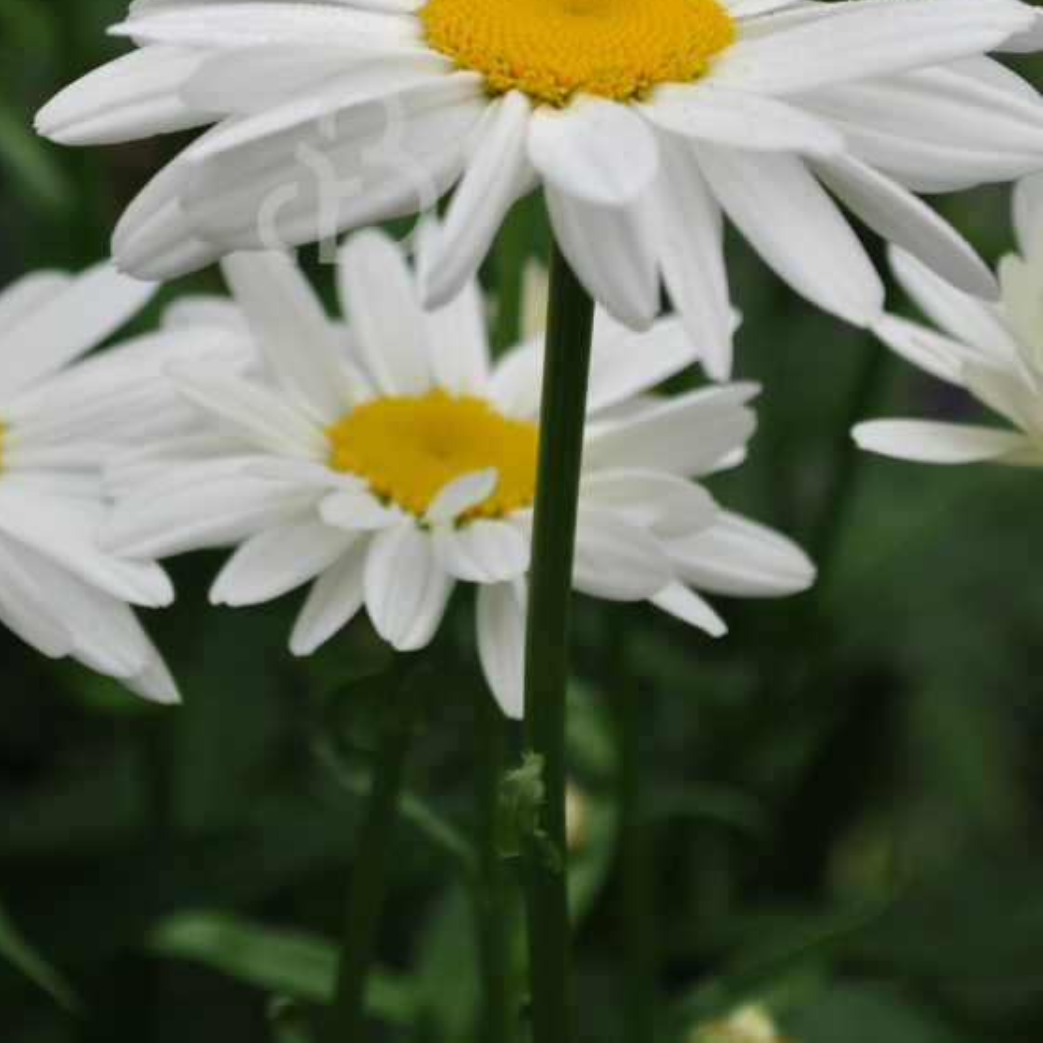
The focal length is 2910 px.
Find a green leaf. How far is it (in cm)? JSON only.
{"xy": [276, 959], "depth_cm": 28.8}
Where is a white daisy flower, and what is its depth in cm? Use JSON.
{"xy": [433, 467], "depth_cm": 25.1}
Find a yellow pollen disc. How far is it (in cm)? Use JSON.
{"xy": [577, 21], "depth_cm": 21.8}
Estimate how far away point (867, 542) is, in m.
0.406
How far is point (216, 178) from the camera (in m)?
0.207
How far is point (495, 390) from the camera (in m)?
0.269
